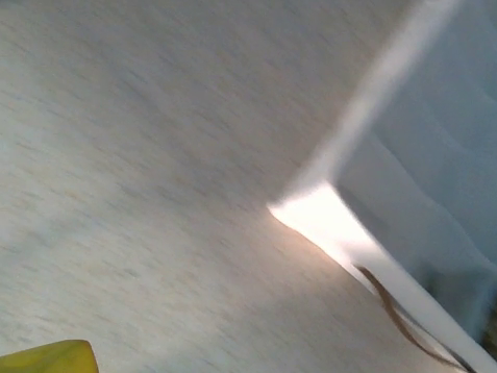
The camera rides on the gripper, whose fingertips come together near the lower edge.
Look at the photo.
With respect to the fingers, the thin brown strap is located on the right.
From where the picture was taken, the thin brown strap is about three hundred thirty-two millimetres away.
